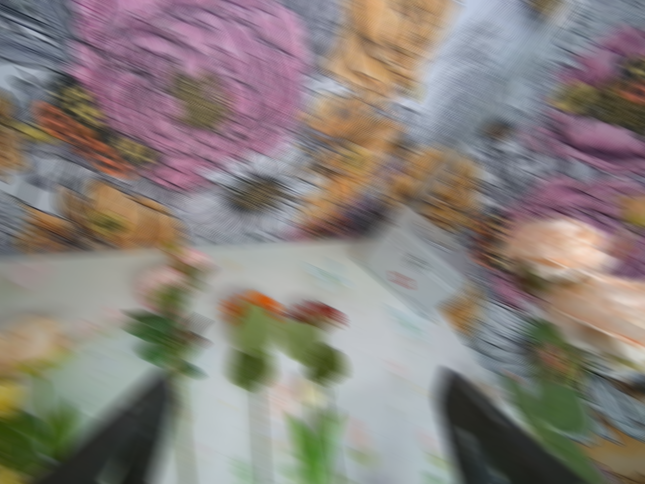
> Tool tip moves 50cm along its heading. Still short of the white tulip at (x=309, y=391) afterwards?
no
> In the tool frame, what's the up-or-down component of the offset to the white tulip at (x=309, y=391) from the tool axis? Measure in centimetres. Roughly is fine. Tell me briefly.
34cm down in the wrist view.
